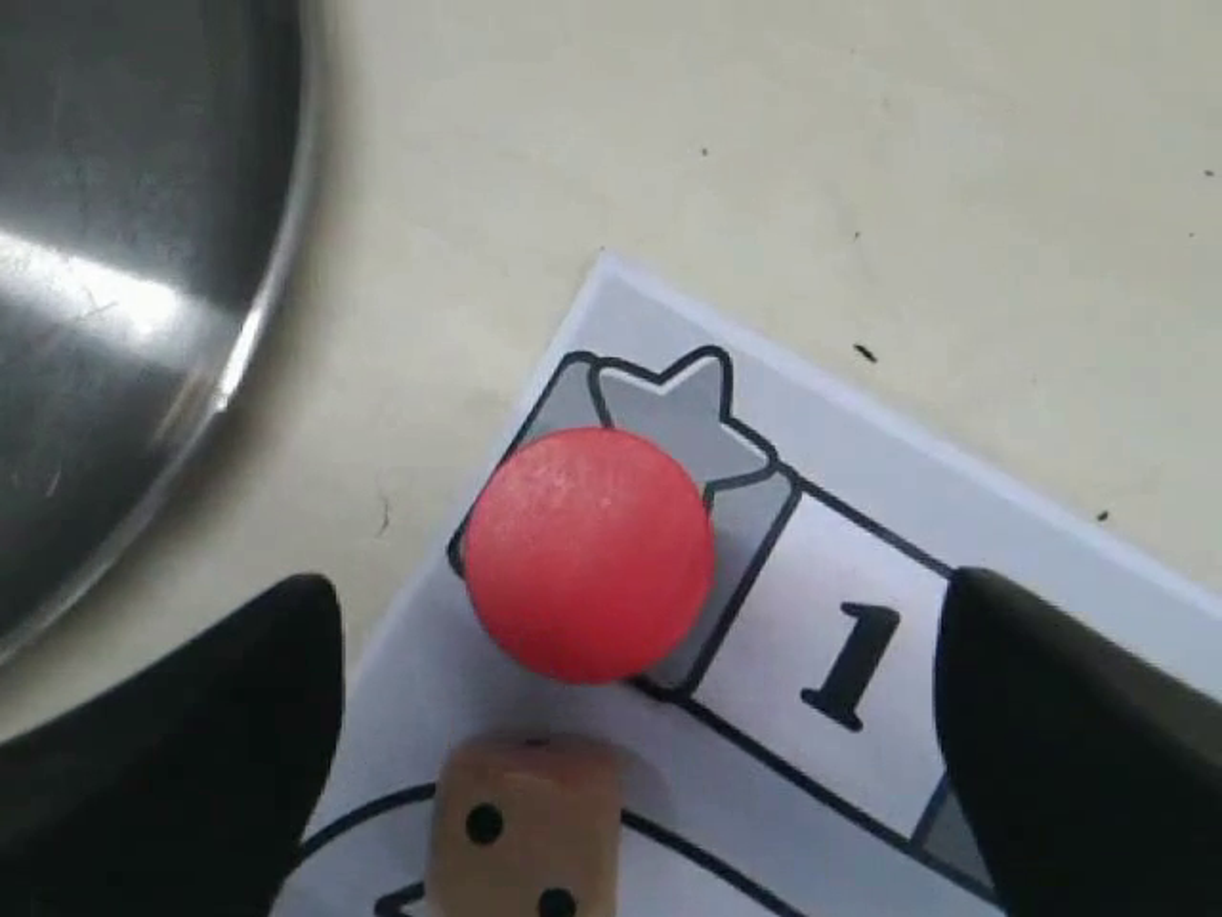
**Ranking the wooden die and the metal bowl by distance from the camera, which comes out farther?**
metal bowl

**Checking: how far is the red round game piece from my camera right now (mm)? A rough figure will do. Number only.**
126

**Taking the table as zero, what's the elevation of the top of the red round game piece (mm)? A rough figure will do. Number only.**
55

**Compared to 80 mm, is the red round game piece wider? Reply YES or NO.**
NO

